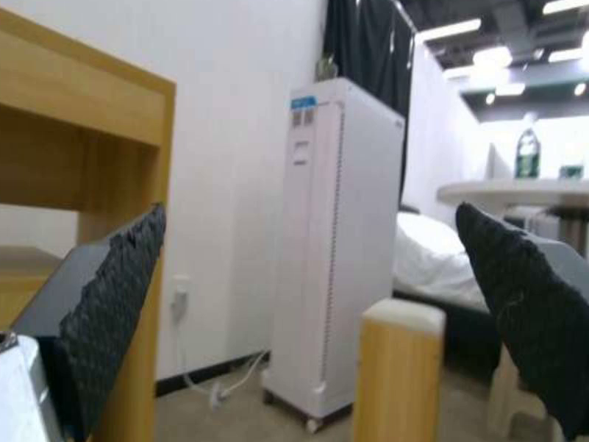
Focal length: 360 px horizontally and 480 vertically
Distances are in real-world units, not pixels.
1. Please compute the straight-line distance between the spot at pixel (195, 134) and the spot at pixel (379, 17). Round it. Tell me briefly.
1.8 m or so.
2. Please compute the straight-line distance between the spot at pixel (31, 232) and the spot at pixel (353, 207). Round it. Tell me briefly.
1.1 m or so.
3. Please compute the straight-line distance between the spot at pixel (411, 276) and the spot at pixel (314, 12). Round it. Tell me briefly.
1.3 m or so.
